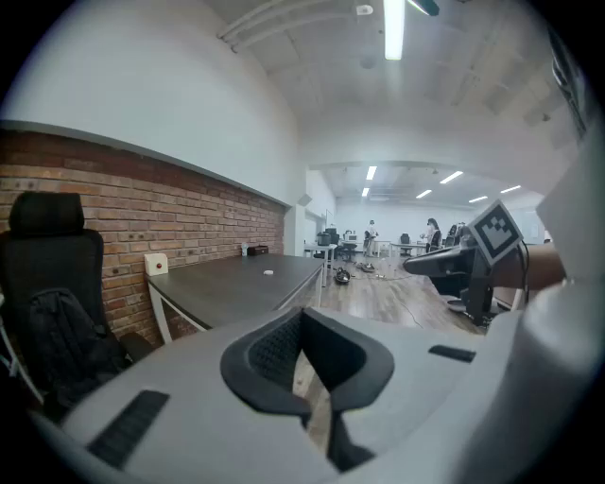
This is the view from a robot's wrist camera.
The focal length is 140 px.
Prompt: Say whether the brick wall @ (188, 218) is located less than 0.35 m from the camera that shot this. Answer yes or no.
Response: No.

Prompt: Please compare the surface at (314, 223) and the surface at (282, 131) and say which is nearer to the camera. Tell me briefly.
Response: It looks like the surface at (282, 131) is nearer.

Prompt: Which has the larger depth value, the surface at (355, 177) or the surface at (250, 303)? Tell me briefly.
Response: That's the surface at (355, 177).

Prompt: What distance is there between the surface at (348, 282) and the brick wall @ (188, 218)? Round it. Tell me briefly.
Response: 2.8 m or so.

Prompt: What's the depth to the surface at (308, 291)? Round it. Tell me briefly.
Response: It's about 2.4 m away.

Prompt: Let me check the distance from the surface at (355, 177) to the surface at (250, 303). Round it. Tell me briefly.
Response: That's roughly 5.2 m.

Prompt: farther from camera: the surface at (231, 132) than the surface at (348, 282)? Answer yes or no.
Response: No.

